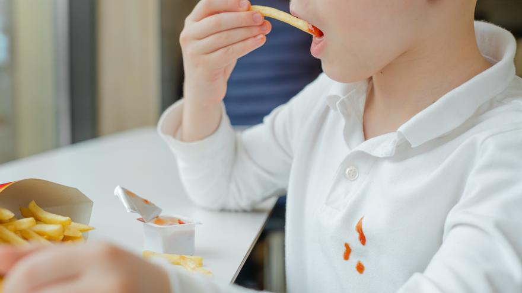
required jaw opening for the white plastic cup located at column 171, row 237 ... 40 mm
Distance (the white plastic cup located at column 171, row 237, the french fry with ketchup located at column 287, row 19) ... 201 mm
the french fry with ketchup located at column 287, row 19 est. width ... 7 mm
